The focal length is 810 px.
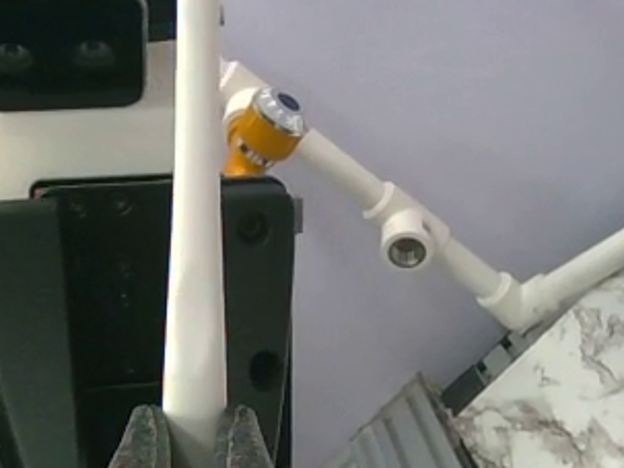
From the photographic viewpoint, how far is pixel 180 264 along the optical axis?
5.19 inches

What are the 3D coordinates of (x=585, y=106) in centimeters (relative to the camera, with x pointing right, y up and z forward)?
(21.6, 9.9, 67.5)

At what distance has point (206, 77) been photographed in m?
0.129

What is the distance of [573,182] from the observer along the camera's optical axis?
697mm

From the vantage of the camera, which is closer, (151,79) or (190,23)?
(190,23)

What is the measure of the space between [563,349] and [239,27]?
34.4 cm

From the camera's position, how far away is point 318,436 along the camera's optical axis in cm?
76.0

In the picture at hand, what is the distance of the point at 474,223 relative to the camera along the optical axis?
69.7cm

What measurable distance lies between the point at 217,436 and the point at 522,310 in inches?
22.39

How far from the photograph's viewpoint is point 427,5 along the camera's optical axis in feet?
2.065

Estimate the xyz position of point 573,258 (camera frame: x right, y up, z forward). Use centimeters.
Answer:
(20.3, -2.1, 65.1)

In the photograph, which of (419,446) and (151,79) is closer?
(151,79)

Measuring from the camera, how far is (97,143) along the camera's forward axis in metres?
0.199

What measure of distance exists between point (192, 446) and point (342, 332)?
1.952 feet

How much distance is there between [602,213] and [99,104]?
59.1cm

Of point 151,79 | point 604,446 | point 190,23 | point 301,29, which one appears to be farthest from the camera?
point 301,29

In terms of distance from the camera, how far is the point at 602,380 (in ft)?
1.898
